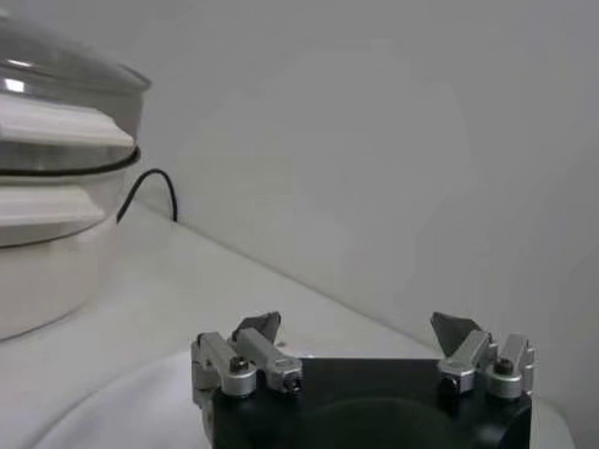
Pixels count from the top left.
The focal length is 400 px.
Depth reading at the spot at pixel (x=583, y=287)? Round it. 17 inches
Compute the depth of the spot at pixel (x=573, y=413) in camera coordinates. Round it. 18 inches
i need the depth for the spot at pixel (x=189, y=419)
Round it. 13 inches
